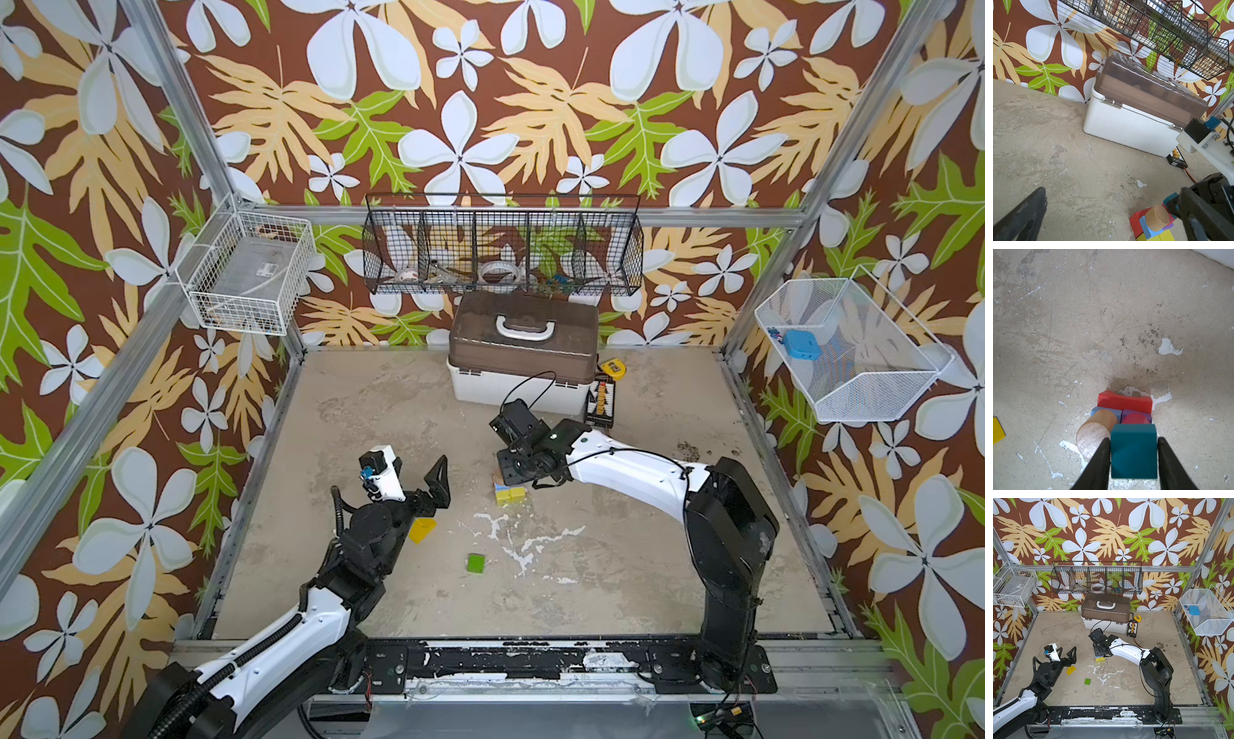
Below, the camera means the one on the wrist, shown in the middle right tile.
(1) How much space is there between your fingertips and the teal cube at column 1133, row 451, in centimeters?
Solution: 0.9 cm.
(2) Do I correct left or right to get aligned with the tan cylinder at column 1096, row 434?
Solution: Left.
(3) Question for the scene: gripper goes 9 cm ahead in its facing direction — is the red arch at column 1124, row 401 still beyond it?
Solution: No.
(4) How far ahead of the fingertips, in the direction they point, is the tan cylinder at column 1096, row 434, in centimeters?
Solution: 1.0 cm.
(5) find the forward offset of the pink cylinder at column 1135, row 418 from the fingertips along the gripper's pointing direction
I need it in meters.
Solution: 0.027 m.
